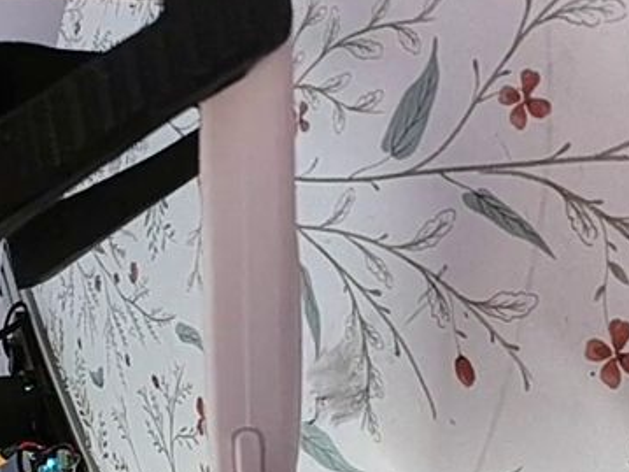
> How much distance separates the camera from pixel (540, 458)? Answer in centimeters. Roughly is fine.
I'd say 13 cm.
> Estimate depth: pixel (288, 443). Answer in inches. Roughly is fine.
3 in or so.
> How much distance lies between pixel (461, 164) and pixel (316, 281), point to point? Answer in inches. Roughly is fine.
Just about 3 in.
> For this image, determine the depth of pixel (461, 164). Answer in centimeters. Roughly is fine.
Maybe 15 cm.
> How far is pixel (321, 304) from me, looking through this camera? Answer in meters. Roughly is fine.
Pixel (321, 304) sits about 0.19 m away.
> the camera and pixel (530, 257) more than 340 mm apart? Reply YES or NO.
NO
